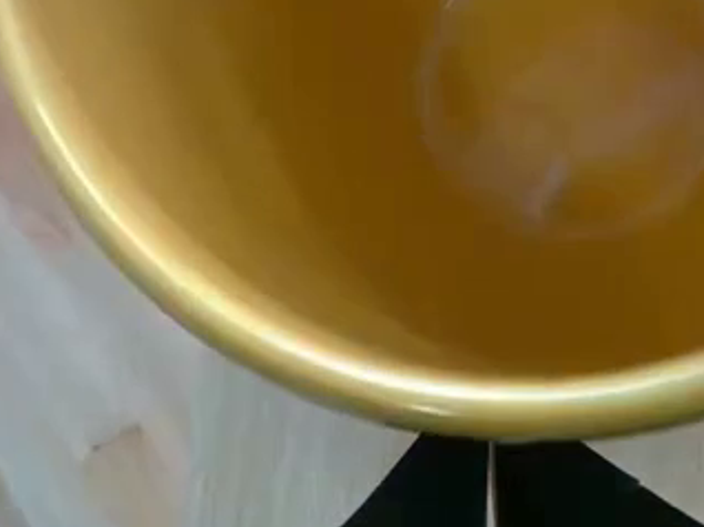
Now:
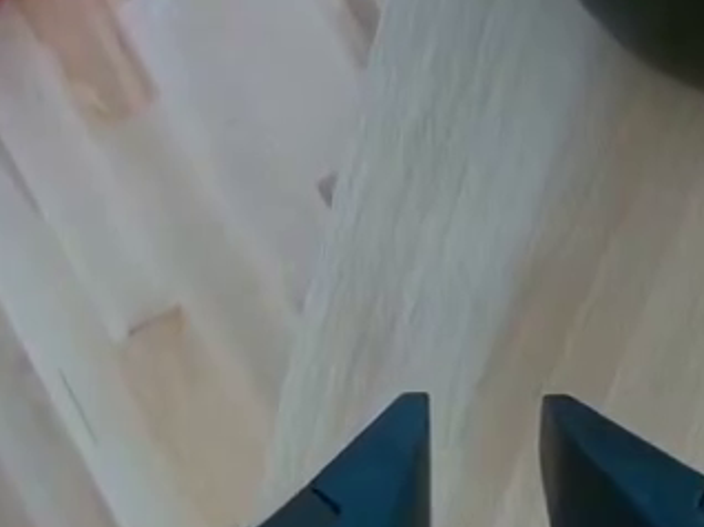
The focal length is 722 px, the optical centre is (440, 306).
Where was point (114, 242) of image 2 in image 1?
[68, 361]
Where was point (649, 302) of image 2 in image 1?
hidden
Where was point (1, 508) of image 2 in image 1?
out of view
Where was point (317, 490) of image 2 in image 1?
on the gripper
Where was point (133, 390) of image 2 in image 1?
[103, 506]
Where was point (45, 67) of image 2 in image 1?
out of view
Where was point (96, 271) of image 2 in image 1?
[55, 390]
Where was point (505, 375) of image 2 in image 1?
out of view
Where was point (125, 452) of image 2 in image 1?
out of view
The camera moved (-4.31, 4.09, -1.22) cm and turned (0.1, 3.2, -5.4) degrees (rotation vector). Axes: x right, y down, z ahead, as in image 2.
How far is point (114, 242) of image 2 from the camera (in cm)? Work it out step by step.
Same point in image 1: (68, 361)
Lens distortion: small
Corrected for the turn = (68, 361) rotated by (-0.1, -3.2, 5.4) degrees = (12, 326)
Parallax in x = 12 - 114 = -102 px
Pixels from centre = 12 - 440 = -428 px
Depth = (focal length × move right - pixels from centre × move ahead) / parallax = (722 × (-4.31) - (-428) × (-1.22)) / (-102) = (-3111.82 - 522.16) / (-102) = -3633.98 / (-102) = 35.6 cm
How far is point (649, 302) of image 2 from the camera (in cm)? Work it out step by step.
Same point in image 1: hidden, so can't triangulate
Depth ≈ 17.1 cm
